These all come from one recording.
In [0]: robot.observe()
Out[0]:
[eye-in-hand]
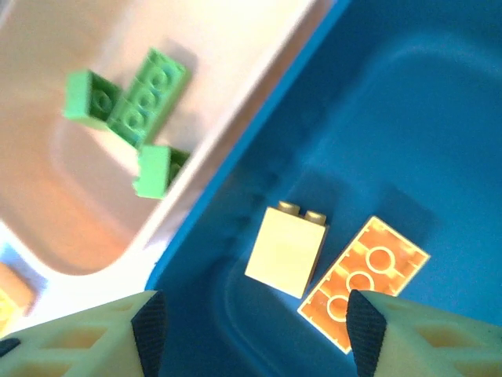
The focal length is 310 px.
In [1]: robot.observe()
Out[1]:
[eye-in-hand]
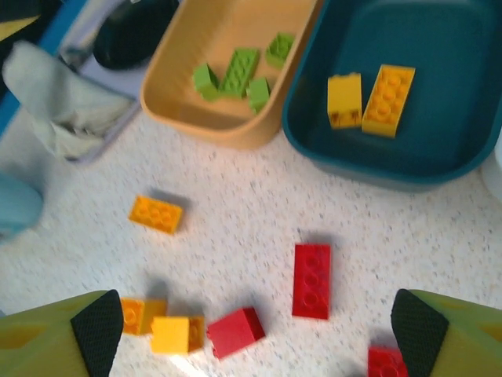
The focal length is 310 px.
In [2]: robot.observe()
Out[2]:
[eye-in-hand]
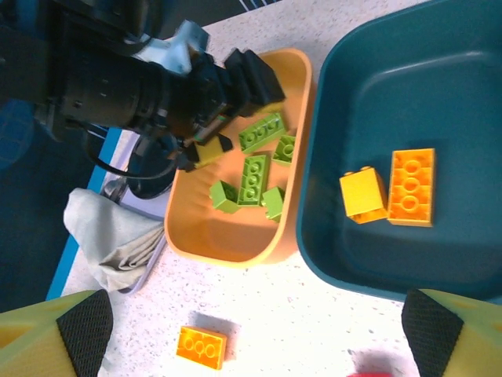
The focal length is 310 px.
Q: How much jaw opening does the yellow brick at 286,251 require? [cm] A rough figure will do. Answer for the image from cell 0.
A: roughly 3 centimetres
